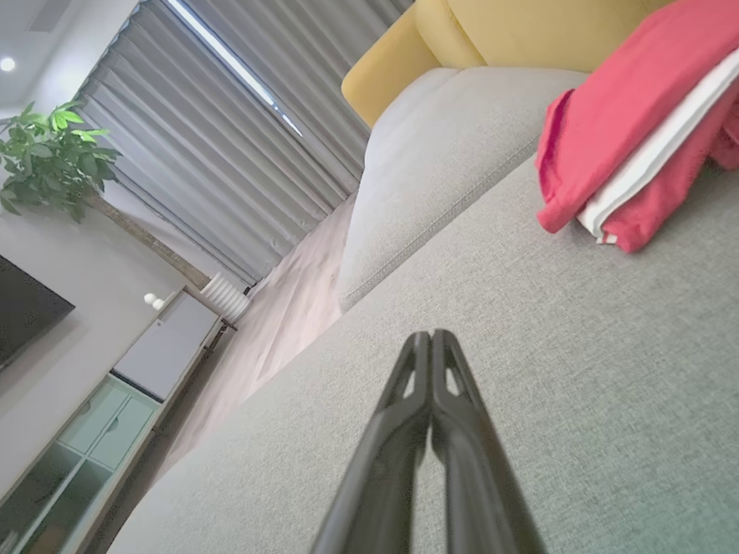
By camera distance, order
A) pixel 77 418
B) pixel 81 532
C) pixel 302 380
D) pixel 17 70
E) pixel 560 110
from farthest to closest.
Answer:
pixel 17 70
pixel 77 418
pixel 81 532
pixel 302 380
pixel 560 110

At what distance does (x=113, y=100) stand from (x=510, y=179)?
4.096 metres

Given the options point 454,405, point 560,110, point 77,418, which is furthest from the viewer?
point 77,418

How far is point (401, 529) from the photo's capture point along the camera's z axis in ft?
0.190

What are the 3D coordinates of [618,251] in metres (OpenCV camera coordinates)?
(0.135, -0.015, 0.210)

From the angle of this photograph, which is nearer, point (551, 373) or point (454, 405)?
point (454, 405)

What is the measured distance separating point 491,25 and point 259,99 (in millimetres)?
2883

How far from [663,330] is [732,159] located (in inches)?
3.94

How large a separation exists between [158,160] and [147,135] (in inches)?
7.83

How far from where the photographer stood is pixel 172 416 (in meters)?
2.746

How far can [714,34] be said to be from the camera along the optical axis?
0.181 meters

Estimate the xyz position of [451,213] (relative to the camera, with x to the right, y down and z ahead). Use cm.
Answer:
(12.1, -9.3, 60.8)

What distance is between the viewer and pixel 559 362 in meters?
0.189

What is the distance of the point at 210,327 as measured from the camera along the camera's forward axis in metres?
3.083

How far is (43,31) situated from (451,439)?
14.080 feet

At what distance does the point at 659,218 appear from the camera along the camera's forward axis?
0.627ft

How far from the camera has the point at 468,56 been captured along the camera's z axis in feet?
5.136

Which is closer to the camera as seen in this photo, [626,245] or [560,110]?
[626,245]

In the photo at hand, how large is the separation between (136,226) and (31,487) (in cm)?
205.4

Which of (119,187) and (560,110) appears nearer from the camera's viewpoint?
(560,110)

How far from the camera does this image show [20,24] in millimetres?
3018

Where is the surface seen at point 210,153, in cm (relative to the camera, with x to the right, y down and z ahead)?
(-132.7, -103.6, 378.6)

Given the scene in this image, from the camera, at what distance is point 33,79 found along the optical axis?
139.24 inches
